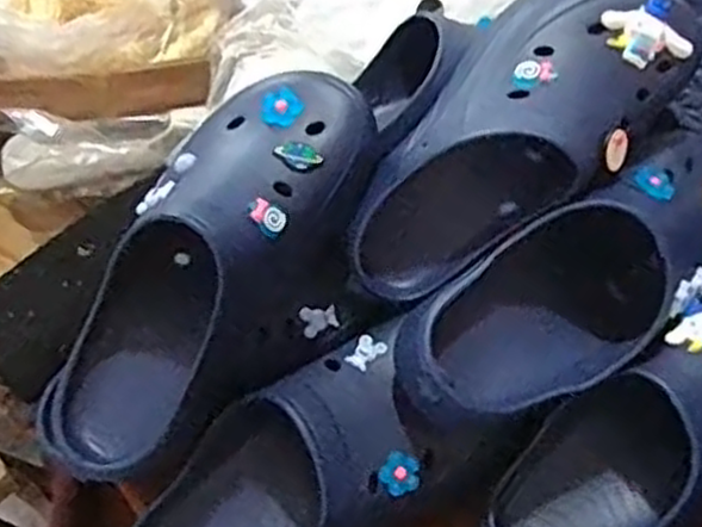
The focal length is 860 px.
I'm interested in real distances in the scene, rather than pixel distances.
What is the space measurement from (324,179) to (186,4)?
0.371 meters

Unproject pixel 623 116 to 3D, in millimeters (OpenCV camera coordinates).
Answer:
(168, -91, 536)

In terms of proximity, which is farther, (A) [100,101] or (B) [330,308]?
(A) [100,101]

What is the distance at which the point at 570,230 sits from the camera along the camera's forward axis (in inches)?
23.07

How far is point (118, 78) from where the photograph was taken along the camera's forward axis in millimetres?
727

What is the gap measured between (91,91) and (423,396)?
42.0 cm

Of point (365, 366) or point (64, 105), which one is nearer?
point (365, 366)

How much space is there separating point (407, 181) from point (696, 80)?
225mm

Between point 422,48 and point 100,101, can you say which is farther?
point 100,101

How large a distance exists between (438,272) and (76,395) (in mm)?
242

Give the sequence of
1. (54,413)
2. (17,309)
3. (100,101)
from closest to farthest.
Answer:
(54,413), (17,309), (100,101)

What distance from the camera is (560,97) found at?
1.710 feet

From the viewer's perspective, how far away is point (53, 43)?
2.392 feet

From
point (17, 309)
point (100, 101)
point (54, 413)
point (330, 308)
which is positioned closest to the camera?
point (54, 413)

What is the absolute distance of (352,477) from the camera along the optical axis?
1.774ft

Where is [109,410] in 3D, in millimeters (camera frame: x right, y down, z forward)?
(-146, 89, 518)

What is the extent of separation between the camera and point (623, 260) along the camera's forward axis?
23.05 inches

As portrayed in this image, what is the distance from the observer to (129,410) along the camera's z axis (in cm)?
51.1

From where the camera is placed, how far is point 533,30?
54.0 centimetres

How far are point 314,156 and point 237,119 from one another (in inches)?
2.45

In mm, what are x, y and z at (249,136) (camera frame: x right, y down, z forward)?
(-63, -78, 531)

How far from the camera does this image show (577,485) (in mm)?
564

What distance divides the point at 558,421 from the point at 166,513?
0.858 feet
